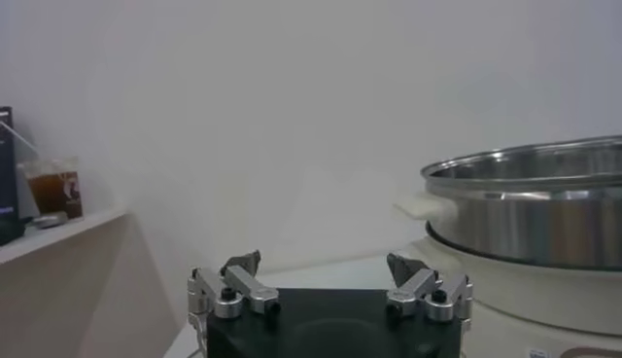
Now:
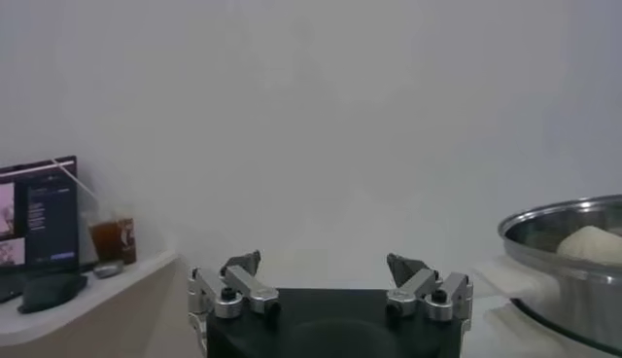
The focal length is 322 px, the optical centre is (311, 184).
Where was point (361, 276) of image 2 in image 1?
[309, 231]
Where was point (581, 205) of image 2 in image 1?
[494, 155]
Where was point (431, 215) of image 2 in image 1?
[375, 173]
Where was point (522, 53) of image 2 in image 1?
[463, 21]
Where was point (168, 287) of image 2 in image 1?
[118, 243]
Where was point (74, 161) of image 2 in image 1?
[9, 113]
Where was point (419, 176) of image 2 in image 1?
[365, 135]
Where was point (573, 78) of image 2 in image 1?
[507, 47]
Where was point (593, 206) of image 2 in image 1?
[503, 156]
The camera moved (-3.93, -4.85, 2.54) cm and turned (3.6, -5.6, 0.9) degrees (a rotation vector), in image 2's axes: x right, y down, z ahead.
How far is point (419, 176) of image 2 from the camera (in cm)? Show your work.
In image 1: (365, 135)
Lens distortion: small
Without the rotation = (365, 135) rotated by (-3.6, 5.6, -0.9) degrees = (397, 154)
Parallax in x = 397 - 419 = -22 px
Pixels from centre = 397 - 311 = 86 px
Depth = (focal length × move right - pixels from centre × move ahead) / parallax = (322 × (-3.93) - 86 × 2.54) / (-22) = (-1265.46 - 218.44) / (-22) = -1483.9 / (-22) = 67.5 cm
